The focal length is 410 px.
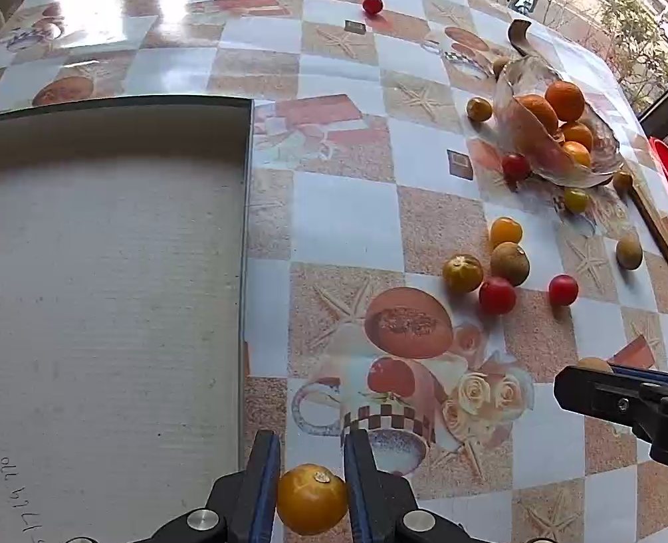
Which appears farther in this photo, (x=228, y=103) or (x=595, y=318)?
(x=595, y=318)

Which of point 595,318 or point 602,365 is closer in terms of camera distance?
point 602,365

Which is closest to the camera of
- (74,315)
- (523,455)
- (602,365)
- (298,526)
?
(298,526)

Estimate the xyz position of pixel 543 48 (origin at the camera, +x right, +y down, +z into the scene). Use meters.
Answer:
(0.268, -0.297, 0.424)

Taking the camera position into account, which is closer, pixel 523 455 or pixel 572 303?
pixel 523 455

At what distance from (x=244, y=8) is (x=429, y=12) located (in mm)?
203

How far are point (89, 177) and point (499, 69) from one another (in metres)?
0.365

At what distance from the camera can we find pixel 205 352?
0.186 m

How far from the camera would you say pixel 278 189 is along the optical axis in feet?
0.783

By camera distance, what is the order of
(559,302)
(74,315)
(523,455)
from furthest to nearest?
(559,302), (523,455), (74,315)

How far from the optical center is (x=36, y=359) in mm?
162

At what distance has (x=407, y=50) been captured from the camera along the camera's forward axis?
0.336 metres

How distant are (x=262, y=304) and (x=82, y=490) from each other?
0.130m

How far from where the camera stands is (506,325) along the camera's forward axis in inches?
9.28

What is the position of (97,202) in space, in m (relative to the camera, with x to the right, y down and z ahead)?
(-0.134, -0.045, 0.207)

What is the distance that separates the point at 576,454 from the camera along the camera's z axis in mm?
211

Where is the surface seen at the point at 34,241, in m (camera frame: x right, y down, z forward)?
(-0.168, -0.024, 0.188)

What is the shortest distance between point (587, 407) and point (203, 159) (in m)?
0.238

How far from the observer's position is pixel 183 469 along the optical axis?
16.1 centimetres

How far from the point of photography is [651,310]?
0.933 ft

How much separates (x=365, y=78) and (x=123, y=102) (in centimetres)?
18.3

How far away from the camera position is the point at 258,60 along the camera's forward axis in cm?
28.8

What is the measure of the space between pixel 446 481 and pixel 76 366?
198 millimetres
